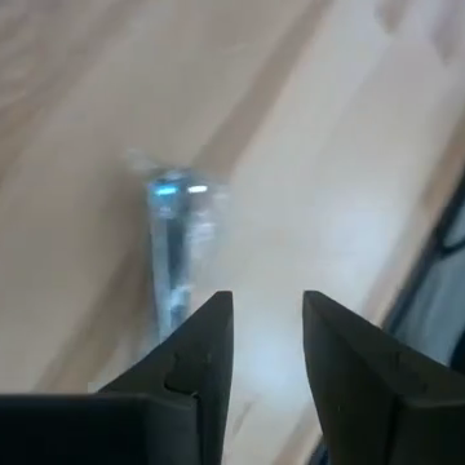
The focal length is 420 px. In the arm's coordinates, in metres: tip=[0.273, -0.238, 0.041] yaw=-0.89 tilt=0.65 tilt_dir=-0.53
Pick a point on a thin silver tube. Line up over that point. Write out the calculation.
Thin silver tube: at (169, 252)
Spot straight below the gripper: (182, 274)
Error right in the image ≈ -0.005 m
Error up in the image ≈ 0.008 m
Image right, in the arm's axes = (cos(yaw), sin(yaw)) = (cos(-0.89), sin(-0.89)) = (0.629, -0.777)
Image up, in the arm's axes = (-sin(yaw), cos(yaw)) = (0.777, 0.629)
Move = error right · image right + error up · image up = -0.005 · (0.629, -0.777) + 0.008 · (0.777, 0.629) = (0.003, 0.009) m
Target = tip + move = (0.273, -0.238) + (0.003, 0.009) = (0.276, -0.229) m
Length of the move = √(0.003² + 0.009²) = 0.009 m
Already lined up (within 0.02 m)? 0.009 < 0.02, so yes
